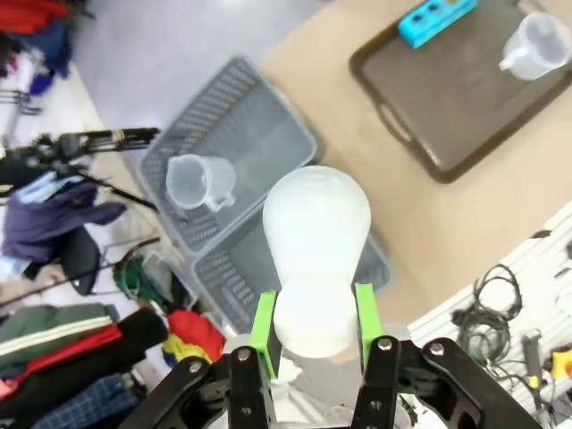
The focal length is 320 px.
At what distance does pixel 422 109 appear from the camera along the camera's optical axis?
525 mm

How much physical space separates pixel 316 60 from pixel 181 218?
0.404m

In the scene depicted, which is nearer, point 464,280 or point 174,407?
point 174,407

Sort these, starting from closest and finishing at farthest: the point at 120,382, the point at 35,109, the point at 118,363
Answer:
the point at 120,382 → the point at 118,363 → the point at 35,109

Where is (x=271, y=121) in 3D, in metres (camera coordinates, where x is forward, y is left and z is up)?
(0.615, 0.033, 0.190)

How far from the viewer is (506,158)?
0.490 m

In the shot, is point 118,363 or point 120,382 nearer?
point 120,382

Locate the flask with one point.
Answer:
[317, 223]

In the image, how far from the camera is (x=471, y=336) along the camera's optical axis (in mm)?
664

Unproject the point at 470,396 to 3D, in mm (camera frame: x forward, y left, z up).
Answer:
(71, -51, -49)

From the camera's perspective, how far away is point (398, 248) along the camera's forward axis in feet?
1.917

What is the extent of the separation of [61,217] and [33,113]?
61.54 inches

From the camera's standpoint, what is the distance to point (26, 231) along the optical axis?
1.369 metres

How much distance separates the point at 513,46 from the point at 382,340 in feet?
1.816

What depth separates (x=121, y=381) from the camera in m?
1.117

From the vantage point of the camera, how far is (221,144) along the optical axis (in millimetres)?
658

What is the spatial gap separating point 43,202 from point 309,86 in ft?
5.234

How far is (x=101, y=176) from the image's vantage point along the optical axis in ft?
6.192
